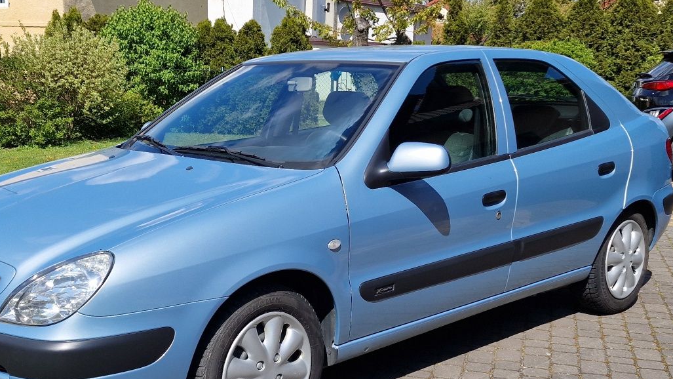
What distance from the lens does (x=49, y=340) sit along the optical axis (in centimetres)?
322

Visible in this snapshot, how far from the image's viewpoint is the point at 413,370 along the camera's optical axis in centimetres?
496

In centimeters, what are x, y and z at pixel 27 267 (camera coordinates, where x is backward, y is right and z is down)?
(-335, -122, 31)

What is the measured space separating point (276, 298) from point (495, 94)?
2.01 m

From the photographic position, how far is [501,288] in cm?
495

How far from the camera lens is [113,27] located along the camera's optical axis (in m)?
18.9

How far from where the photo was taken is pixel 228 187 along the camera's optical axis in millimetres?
3899

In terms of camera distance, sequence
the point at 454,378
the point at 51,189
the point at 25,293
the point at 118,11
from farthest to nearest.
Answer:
1. the point at 118,11
2. the point at 454,378
3. the point at 51,189
4. the point at 25,293

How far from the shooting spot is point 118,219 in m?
3.57

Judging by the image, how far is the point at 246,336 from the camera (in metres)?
3.65

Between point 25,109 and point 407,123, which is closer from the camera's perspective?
point 407,123

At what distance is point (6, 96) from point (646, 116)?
1296 cm

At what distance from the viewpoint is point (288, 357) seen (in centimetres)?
384

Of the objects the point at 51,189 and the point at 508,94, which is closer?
the point at 51,189

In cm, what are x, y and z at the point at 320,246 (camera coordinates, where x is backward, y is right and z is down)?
(-388, -7, 25)

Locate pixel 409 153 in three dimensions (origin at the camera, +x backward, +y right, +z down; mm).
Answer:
(-4131, 338, -164)

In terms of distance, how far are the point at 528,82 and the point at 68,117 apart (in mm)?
12578

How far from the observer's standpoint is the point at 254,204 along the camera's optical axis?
372 centimetres

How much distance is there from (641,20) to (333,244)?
17374 millimetres

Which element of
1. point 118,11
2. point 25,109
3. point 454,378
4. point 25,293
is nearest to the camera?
point 25,293

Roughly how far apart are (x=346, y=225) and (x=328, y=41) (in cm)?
2007

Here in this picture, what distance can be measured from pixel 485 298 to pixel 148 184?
6.52 feet
